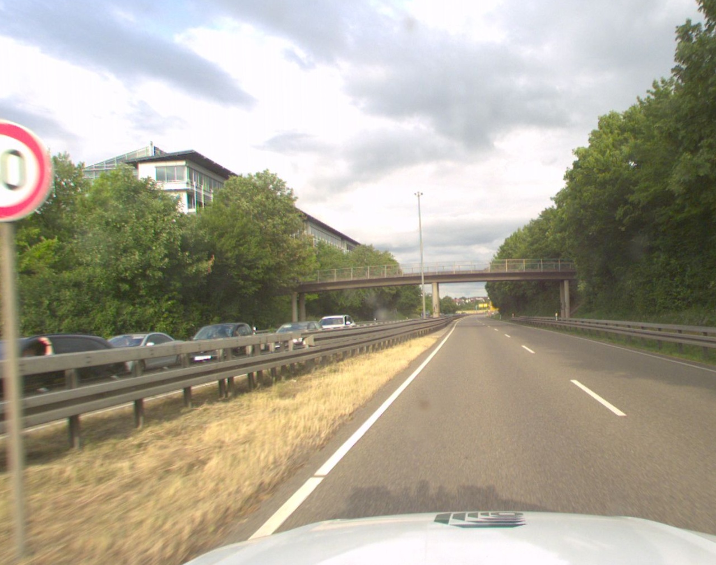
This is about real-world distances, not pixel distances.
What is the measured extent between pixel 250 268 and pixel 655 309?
99.7 feet

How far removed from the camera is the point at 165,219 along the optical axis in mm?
35510

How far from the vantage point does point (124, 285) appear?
3574 cm

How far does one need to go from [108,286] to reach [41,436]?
1077 inches

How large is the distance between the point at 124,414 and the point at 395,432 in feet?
16.7

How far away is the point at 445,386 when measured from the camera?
11.0 meters

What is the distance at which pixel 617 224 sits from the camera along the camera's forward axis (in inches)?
1269

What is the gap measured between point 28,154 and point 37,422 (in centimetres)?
385

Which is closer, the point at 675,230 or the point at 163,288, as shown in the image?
the point at 675,230

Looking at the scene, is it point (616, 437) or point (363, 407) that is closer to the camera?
point (616, 437)

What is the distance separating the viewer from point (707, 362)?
517 inches

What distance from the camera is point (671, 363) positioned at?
12948 mm

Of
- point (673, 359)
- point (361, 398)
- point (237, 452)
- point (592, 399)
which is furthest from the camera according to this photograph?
point (673, 359)

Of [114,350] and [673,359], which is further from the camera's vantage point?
[673,359]

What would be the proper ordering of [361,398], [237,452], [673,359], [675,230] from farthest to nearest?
1. [675,230]
2. [673,359]
3. [361,398]
4. [237,452]

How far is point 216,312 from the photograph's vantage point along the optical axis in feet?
146

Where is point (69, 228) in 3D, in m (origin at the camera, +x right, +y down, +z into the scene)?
(-16.52, -3.07, 36.89)

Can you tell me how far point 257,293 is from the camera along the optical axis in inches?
2071

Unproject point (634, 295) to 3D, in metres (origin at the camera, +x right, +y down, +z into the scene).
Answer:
(18.27, 0.78, 33.03)

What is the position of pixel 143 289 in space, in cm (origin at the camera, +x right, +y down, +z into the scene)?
(-1233, 50, 3614)

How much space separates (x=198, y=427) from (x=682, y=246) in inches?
1067

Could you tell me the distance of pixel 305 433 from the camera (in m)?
6.83

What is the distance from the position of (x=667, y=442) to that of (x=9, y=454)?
7.78m
